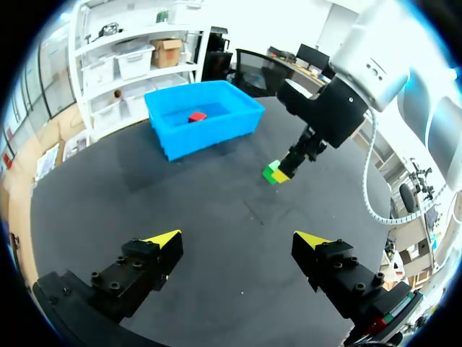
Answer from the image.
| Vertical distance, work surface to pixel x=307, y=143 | 12.5 cm |
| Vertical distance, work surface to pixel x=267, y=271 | 0.0 cm |
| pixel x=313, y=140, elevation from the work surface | 13.2 cm |
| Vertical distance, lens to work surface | 21.9 cm |
